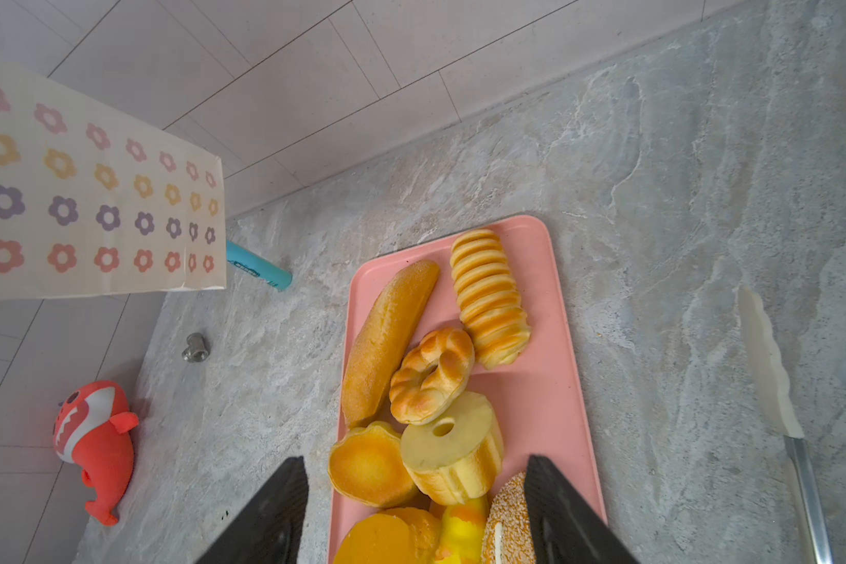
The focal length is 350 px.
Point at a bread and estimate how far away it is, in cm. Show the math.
Location: (381, 344)
Edges: (360, 331), (405, 350)
Apparent size = √((405 - 360)² + (350 - 331)²) = 49 px
Physical size ≈ 5.5 cm
Distance = focal length × physical size / apparent size = 350 × 5.5 / 49 = 39.3 cm
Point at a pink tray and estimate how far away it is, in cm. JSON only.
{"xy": [532, 391], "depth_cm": 33.4}
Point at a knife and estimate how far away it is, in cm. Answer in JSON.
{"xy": [765, 365], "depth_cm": 22.5}
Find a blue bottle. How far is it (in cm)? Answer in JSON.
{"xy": [240, 258], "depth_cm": 50.4}
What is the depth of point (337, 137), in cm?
59.4
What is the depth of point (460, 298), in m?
0.376
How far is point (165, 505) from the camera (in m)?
0.522
